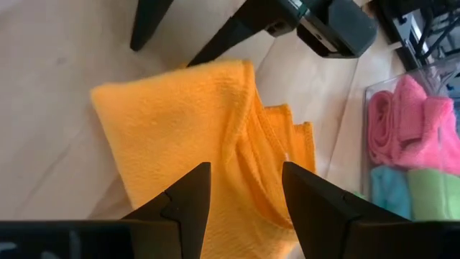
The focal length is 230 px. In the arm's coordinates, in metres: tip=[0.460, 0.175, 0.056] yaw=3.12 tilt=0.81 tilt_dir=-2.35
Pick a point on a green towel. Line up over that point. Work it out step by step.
Green towel: at (433, 185)
Going straight down, the gripper lands at: (215, 171)
Error right in the image ≈ 0.255 m
Error up in the image ≈ -0.011 m
Image right, in the arm's axes = (cos(yaw), sin(yaw)) = (cos(3.12), sin(3.12)) = (-1.000, 0.022)
Image up, in the arm's axes = (-sin(yaw), cos(yaw)) = (-0.022, -1.000)
Move = error right × image right + error up × image up = 0.255 × (-1.000, 0.022) + (-0.011) × (-0.022, -1.000) = (-0.255, 0.017) m
Goal = tip + move = (0.460, 0.175) + (-0.255, 0.017) = (0.205, 0.192) m
Length of the move = √((-0.255)² + 0.017²) = 0.256 m
Lined up to begin with (within 0.02 m)? 0.256 ≥ 0.02, so no
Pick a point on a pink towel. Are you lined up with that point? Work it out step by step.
Pink towel: at (412, 137)
Going straight down, the gripper lands at: (215, 171)
Error right in the image ≈ 0.252 m
Error up in the image ≈ 0.041 m
Image right, in the arm's axes = (cos(yaw), sin(yaw)) = (cos(3.12), sin(3.12)) = (-1.000, 0.022)
Image up, in the arm's axes = (-sin(yaw), cos(yaw)) = (-0.022, -1.000)
Move = error right × image right + error up × image up = 0.252 × (-1.000, 0.022) + 0.041 × (-0.022, -1.000) = (-0.253, -0.035) m
Goal = tip + move = (0.460, 0.175) + (-0.253, -0.035) = (0.207, 0.140) m
Length of the move = √((-0.253)² + (-0.035)²) = 0.255 m
Lined up (within 0.02 m)? 0.255 ≥ 0.02, so no
